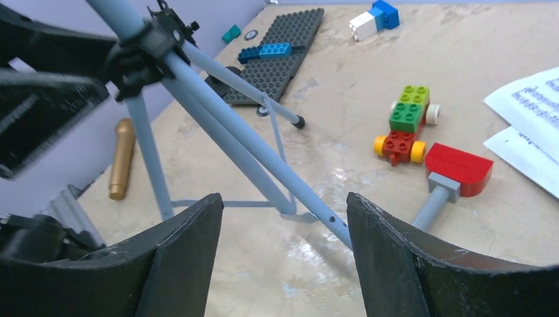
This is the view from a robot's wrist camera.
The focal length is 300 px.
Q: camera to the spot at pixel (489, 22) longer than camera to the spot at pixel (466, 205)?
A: yes
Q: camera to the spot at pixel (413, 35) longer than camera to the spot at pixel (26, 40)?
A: yes
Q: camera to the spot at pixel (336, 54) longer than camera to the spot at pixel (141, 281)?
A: yes
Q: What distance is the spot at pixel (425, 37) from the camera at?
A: 50.9 centimeters
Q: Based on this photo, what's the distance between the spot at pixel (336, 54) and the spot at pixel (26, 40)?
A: 48.6 centimeters
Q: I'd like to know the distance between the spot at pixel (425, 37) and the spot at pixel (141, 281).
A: 57.5 centimeters
